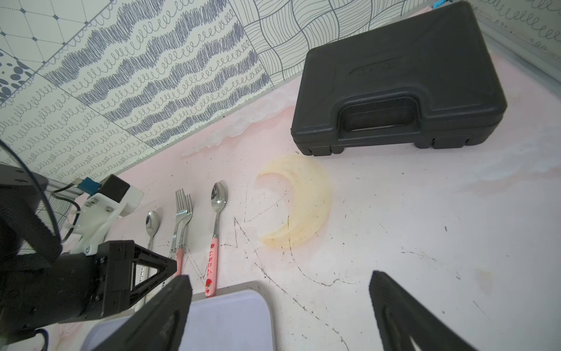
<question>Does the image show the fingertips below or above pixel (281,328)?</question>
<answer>Above.</answer>
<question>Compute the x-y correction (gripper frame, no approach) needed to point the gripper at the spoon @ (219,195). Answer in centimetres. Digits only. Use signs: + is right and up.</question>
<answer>[-11, -11]</answer>
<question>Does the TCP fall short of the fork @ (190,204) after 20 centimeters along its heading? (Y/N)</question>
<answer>Y.</answer>
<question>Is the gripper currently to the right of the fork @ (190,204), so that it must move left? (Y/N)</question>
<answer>Y.</answer>
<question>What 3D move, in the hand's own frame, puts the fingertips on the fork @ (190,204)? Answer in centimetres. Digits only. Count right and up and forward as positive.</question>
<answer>[-19, -15, 28]</answer>
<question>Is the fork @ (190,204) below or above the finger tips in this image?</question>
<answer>Above.</answer>
